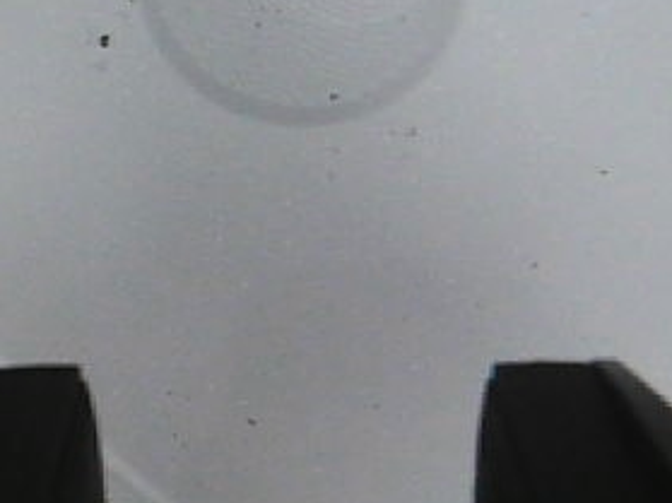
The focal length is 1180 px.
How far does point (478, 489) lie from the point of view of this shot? About 12.0 centimeters
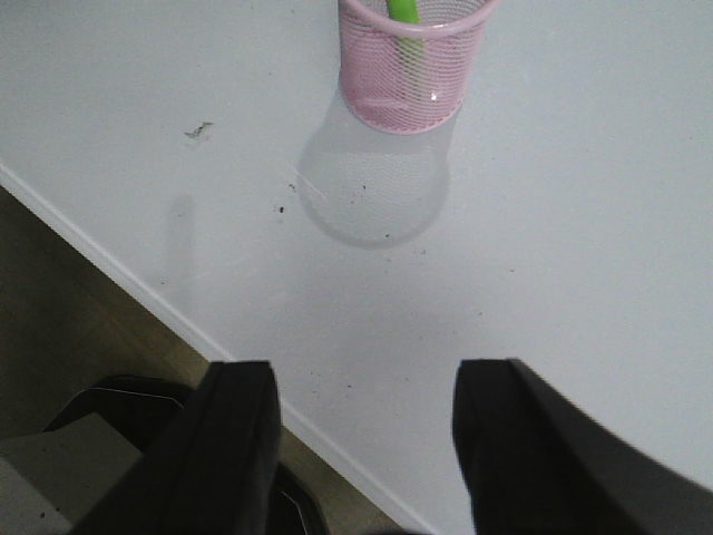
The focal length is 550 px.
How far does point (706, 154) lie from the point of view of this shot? About 34.6 centimeters
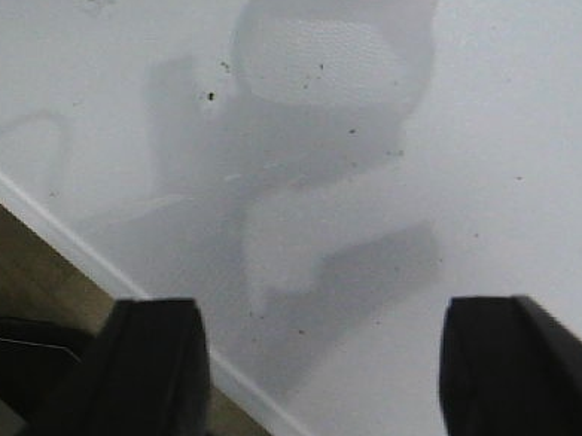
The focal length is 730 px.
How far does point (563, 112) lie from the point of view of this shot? About 32.4 centimeters
